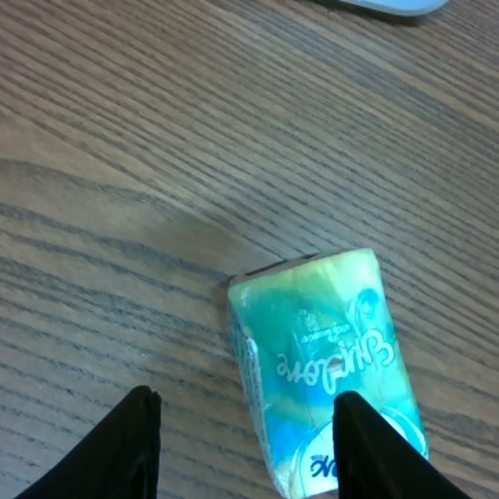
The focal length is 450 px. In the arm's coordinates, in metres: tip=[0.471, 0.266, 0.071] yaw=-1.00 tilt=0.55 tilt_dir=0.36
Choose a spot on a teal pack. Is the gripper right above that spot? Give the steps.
Teal pack: pixel (312, 327)
Where the gripper would land: (235, 366)
Gap right in the image ≈ 0.022 m
Gap up in the image ≈ 0.014 m
Image right, in the arm's axes = (cos(yaw), sin(yaw)) = (cos(-1.00), sin(-1.00)) = (0.540, -0.841)
Image up, in the arm's axes = (-sin(yaw), cos(yaw)) = (0.841, 0.540)
Move = gap right × image right + gap up × image up = 0.022 × (0.540, -0.841) + 0.014 × (0.841, 0.540) = (0.024, -0.011) m
Goal = tip + move = (0.471, 0.266) + (0.024, -0.011) = (0.495, 0.255) m
Length of the move = √(0.024² + (-0.011)²) = 0.026 m
Lined up (within 0.02 m)? 0.026 ≥ 0.02, so no
